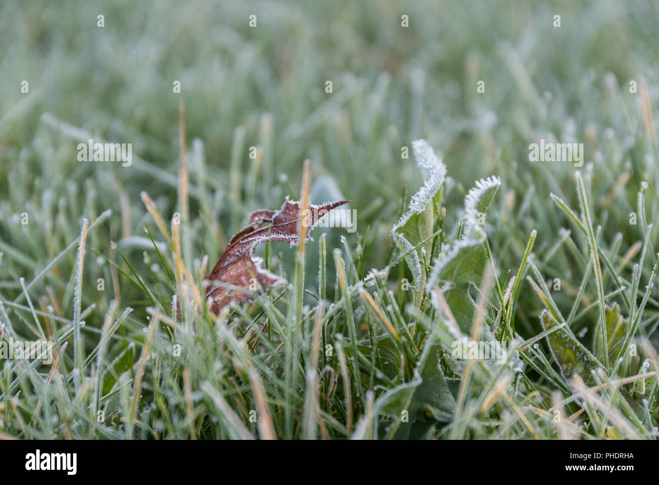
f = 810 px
> How far is the dry brown leaf at pixel 246,243 to the frost-covered green leaf at pixel 420,215?
Around 5.7 cm, point to point.
